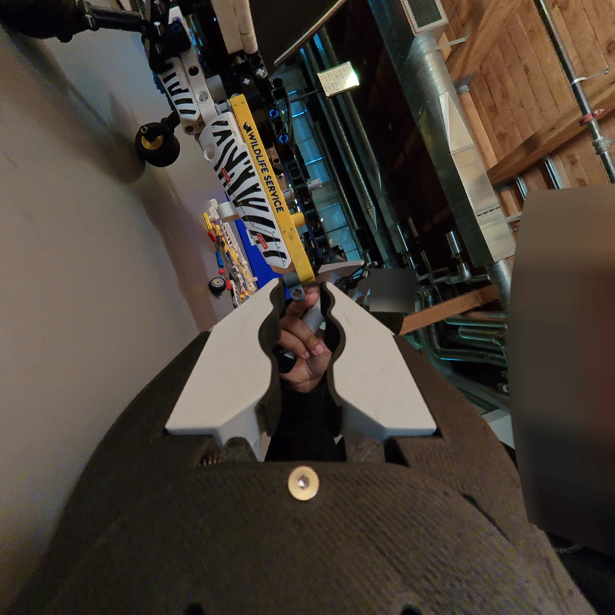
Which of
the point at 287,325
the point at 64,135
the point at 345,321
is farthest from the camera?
the point at 287,325

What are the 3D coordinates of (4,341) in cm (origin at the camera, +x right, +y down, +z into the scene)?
(-8.2, 0.9, 7.0)

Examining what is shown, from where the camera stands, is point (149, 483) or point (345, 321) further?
point (345, 321)

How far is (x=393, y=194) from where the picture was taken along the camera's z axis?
4.877m

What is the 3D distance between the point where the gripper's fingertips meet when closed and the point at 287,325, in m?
0.150

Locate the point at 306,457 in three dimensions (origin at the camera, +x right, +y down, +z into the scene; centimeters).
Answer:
(-0.1, 20.8, 35.9)

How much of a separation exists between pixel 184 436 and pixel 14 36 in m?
0.194

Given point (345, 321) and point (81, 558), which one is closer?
point (81, 558)

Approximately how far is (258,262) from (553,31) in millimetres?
2618

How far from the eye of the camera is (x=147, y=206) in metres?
0.183

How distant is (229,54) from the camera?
0.424 ft

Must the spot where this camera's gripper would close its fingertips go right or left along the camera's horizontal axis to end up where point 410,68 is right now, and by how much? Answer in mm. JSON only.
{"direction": "right", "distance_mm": 1030}

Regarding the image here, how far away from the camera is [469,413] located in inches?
2.66

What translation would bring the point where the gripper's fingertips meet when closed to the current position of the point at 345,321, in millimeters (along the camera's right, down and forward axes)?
(15, 20, -51)

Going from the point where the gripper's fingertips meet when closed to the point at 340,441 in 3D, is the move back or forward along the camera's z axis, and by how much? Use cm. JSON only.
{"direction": "forward", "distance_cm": 24.2}

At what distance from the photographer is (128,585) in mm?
39

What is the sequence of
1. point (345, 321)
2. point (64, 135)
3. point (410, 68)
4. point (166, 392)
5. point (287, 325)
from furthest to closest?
point (410, 68)
point (287, 325)
point (64, 135)
point (345, 321)
point (166, 392)

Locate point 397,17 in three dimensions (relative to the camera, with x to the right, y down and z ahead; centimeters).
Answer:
(86.9, -280.3, 249.7)

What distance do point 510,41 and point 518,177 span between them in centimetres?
121.2

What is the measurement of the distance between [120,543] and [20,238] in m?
0.099

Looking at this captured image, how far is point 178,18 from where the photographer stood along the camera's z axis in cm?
11.7

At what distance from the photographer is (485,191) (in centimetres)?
250.8

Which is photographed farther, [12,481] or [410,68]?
[410,68]

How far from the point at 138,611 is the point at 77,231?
130mm

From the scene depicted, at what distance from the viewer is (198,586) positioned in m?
0.038

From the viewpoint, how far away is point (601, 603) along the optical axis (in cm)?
20.2

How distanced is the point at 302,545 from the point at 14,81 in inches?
7.56
